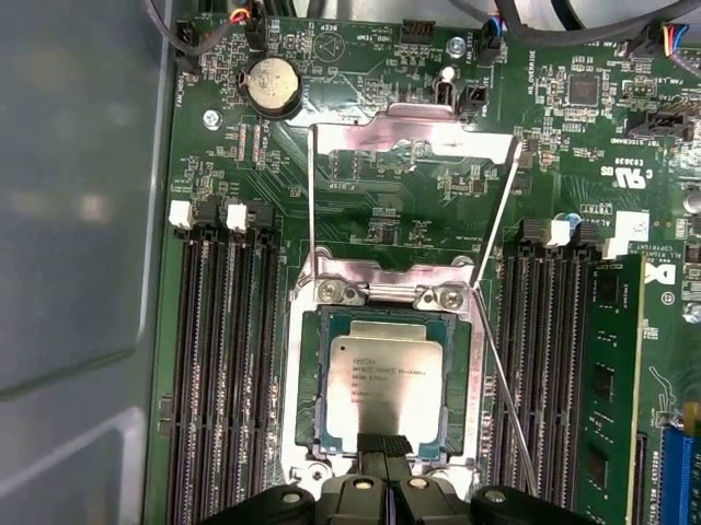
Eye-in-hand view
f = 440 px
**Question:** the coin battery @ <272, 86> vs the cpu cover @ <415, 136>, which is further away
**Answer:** the coin battery

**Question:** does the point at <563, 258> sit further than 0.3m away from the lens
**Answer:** no

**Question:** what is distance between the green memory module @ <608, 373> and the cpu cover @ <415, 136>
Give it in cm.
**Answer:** Roughly 10.5cm.

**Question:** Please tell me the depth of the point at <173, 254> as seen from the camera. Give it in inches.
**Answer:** Roughly 6.6in from the viewpoint.

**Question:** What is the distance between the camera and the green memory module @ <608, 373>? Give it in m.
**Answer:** About 0.149m from the camera.

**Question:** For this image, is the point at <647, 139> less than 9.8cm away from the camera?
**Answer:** no

